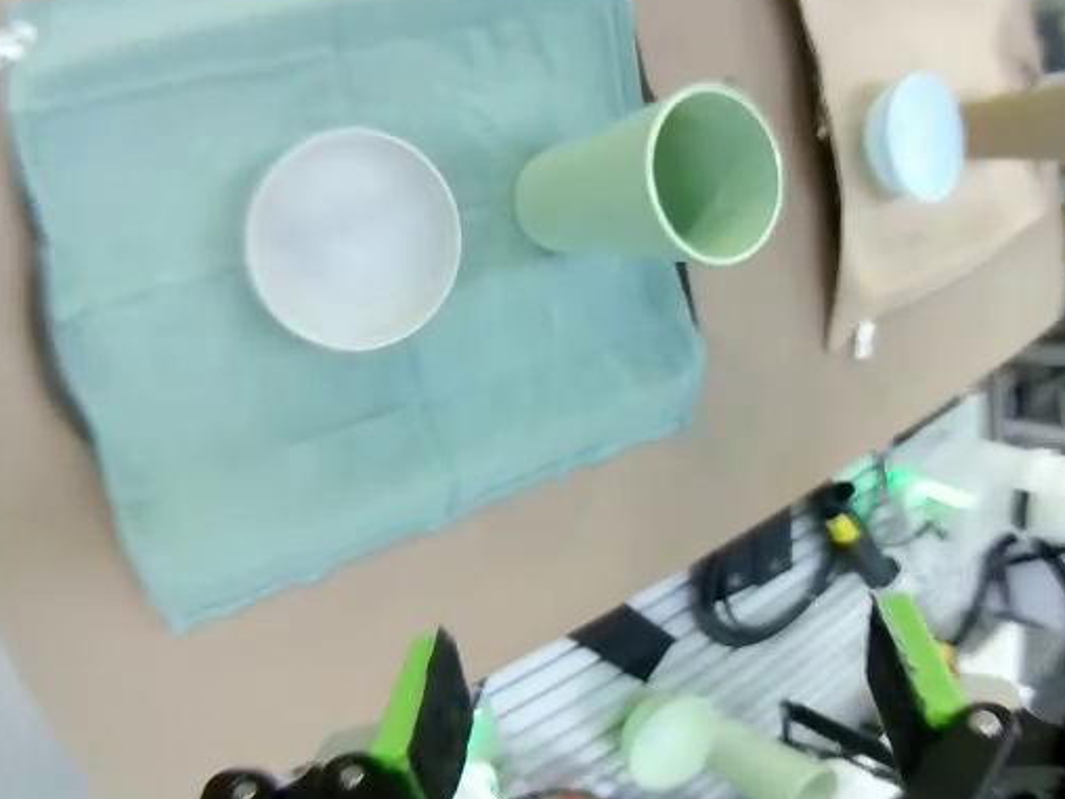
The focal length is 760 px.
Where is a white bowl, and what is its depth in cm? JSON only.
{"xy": [353, 240], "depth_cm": 40.4}
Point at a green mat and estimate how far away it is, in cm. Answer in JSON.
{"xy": [374, 399], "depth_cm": 43.9}
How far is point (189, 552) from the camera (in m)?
0.370
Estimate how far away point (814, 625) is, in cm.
101.1
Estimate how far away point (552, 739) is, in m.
0.731
